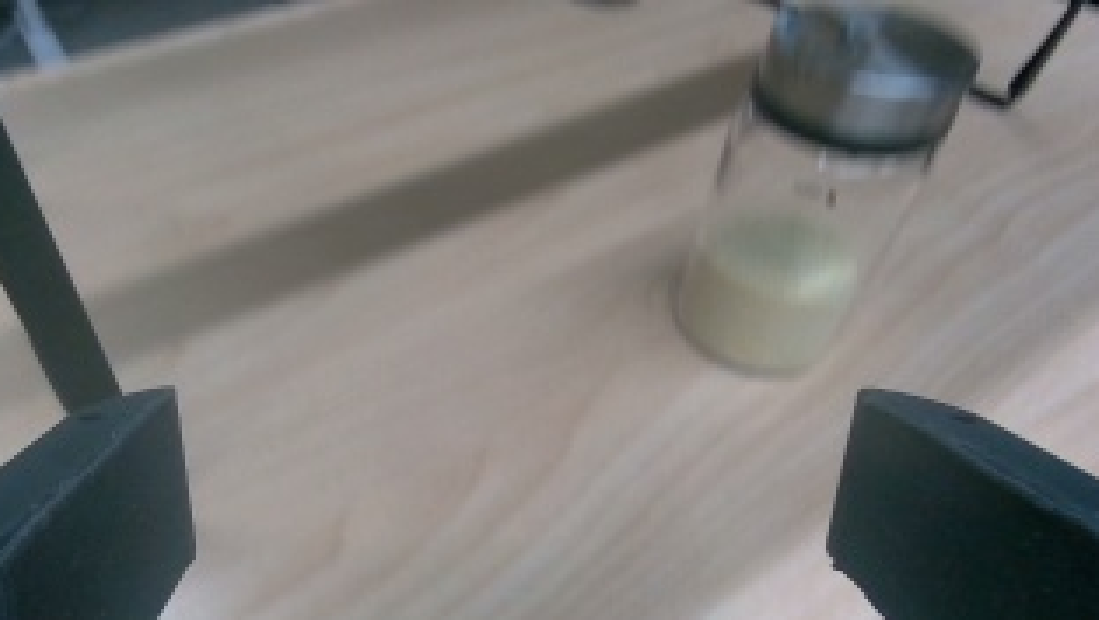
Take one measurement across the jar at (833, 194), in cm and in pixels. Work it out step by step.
Actual span ≈ 6.3 cm
Edges: (724, 144), (902, 226)
Span in pixels = √((902 - 724)² + (226 - 144)²) = 196 px
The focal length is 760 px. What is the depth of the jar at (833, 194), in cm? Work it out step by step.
Depth = focal length · actual span / span in pixels = 760 · 6.3 / 196 = 24.4 cm
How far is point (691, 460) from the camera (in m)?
0.267
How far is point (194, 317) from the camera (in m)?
0.306
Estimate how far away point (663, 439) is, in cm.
27.2
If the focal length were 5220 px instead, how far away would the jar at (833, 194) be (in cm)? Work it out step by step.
Depth = focal length · actual span / span in pixels = 5220 · 6.3 / 196 = 167.8 cm
